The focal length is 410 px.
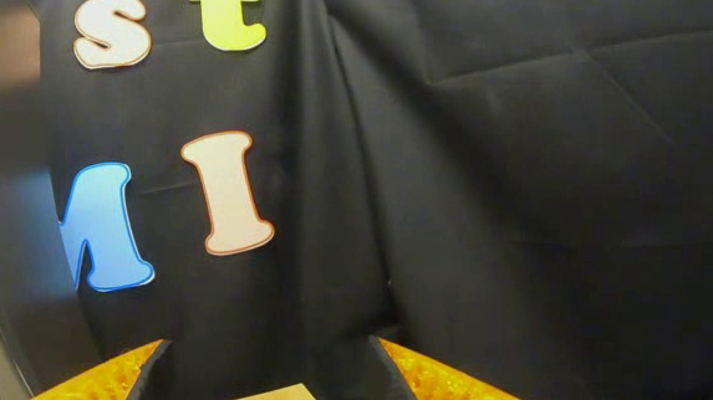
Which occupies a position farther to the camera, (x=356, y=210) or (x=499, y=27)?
(x=356, y=210)

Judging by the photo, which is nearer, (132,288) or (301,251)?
(132,288)

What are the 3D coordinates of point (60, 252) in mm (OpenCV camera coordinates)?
(-436, 98, 470)

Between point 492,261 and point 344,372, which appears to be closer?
point 492,261

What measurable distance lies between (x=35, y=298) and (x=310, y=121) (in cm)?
73.4

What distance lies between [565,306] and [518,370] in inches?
7.37

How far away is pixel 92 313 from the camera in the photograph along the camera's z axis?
659mm

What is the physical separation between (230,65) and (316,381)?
0.941 m

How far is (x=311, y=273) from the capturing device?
91.8 centimetres

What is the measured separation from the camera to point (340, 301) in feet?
3.026

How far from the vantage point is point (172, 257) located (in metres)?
0.772

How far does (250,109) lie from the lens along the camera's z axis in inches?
34.95

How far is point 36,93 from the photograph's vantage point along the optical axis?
42.7 cm

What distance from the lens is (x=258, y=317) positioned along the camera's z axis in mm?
879

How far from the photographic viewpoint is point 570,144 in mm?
605

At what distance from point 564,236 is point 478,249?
0.181 m

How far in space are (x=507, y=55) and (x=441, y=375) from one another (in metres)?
0.689

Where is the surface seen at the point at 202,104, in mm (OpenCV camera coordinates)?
(-345, -248, 831)

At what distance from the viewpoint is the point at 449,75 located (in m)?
0.738

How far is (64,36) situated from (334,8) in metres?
0.674

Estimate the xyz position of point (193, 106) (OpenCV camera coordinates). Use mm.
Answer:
(-362, -243, 819)
